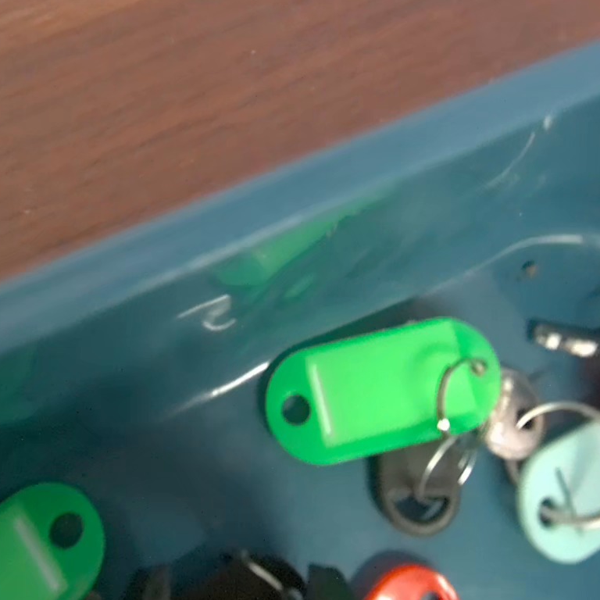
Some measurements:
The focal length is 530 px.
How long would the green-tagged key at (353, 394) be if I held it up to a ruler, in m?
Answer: 0.049 m
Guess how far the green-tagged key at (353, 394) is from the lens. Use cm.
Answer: 10.6 cm
